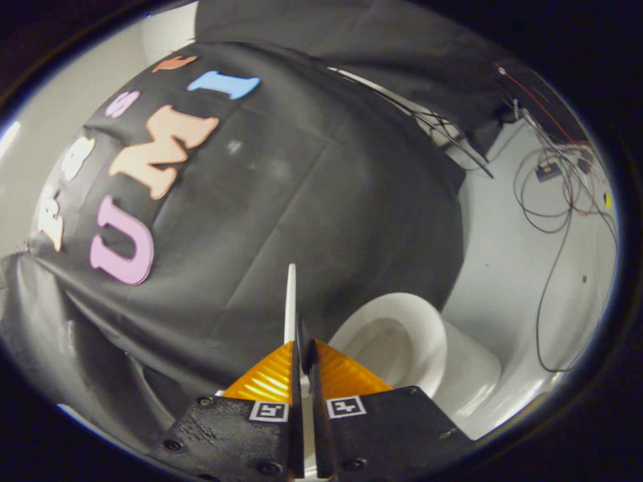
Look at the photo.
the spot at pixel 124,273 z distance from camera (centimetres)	48.4
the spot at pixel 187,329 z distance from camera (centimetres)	52.8
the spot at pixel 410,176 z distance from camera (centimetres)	62.4
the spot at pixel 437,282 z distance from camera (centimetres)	60.4
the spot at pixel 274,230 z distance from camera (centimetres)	55.8
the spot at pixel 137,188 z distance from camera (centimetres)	47.6
